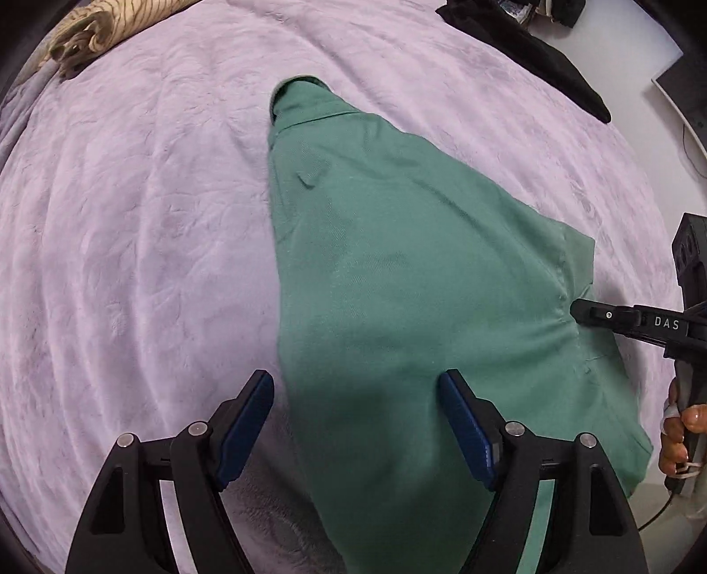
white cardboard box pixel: Not in this picture
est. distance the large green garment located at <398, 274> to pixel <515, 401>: 8.6 cm
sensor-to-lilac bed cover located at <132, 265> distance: 10.4 cm
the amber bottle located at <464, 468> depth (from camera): Amber bottle not found
